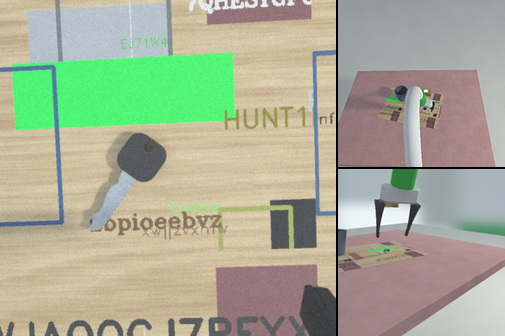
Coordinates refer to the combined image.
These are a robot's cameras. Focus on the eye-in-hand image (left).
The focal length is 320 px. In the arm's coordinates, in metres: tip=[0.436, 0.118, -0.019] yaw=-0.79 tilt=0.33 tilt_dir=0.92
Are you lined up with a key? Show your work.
Key: at (132, 171)
Going straight down, the gripper lands at: (145, 244)
Gap right in the image ~ -0.005 m
Gap up in the image ~ 0.033 m
Image right, in the arm's axes = (cos(yaw), sin(yaw)) = (cos(-0.79), sin(-0.79)) = (0.704, -0.710)
Image up, in the arm's axes = (-sin(yaw), cos(yaw)) = (0.710, 0.704)
Move = gap right * image right + gap up * image up = -0.005 * (0.704, -0.710) + 0.033 * (0.710, 0.704) = (0.020, 0.027) m
Target = tip + move = (0.436, 0.118) + (0.020, 0.027) = (0.456, 0.145) m
Length of the move = sqrt(0.020**2 + 0.027**2) = 0.034 m
Lined up (within 0.02 m)? 0.034 >= 0.02, so no
